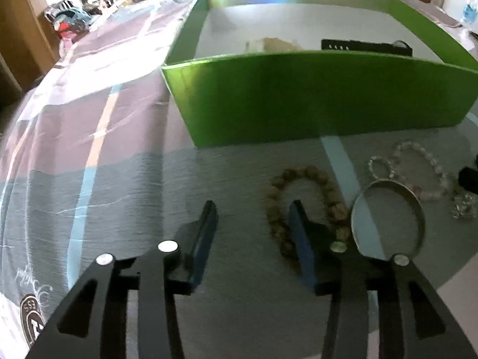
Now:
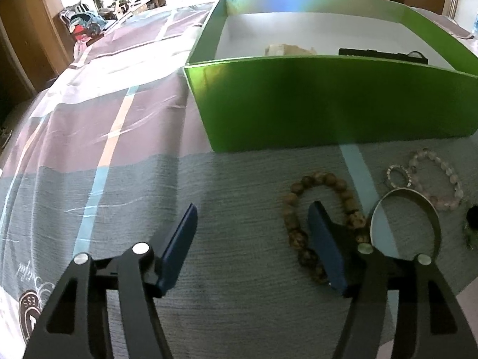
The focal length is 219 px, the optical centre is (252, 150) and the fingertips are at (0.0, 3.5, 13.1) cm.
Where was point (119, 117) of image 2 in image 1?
[104, 116]
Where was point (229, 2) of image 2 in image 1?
out of view
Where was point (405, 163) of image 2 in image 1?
[388, 154]
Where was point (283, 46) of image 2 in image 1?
[264, 40]
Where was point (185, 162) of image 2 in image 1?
[168, 159]
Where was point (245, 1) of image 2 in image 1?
out of view
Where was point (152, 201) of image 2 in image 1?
[138, 198]
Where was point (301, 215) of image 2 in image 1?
[283, 207]
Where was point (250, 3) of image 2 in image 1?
out of view
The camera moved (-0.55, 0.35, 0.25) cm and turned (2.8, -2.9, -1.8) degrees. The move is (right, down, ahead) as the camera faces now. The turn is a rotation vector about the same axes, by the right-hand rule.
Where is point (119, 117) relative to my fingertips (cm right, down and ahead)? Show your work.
In image 1: (104, 116)
Lens distortion: too large to triangulate
Depth by eye ≈ 20.0 cm
Right of the camera ≈ -14.1 cm
Down from the camera ≈ -3.5 cm
From the fingertips = (right, down, depth) - fingertips = (-14.1, -3.5, 20.0) - (0.0, 3.5, 13.1) = (-14.1, -7.0, 6.9) cm
Between the fingers? no
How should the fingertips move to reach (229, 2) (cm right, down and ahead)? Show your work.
In image 1: out of view, so can't triangulate
Depth by eye ≈ 23.6 cm
Right of the camera ≈ -2.9 cm
Down from the camera ≈ -19.3 cm
From the fingertips = (right, down, depth) - fingertips = (-2.9, -19.3, 23.6) - (0.0, 3.5, 13.1) = (-2.9, -22.8, 10.5) cm
Between the fingers? no
